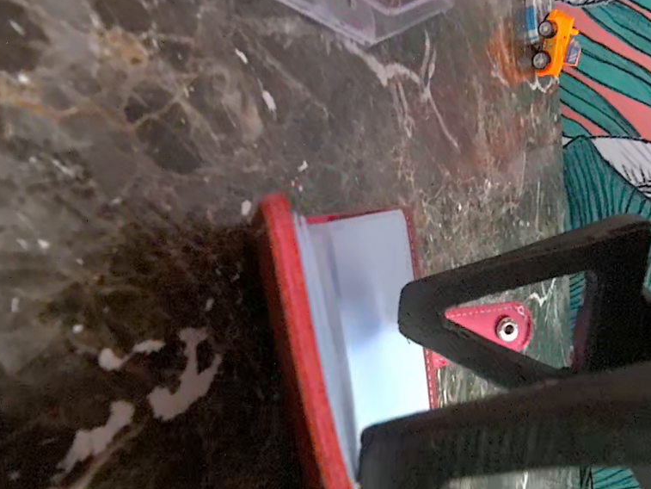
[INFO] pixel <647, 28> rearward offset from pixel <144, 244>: 51 cm.
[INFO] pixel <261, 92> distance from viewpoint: 15 cm.
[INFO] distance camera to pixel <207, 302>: 13 cm.
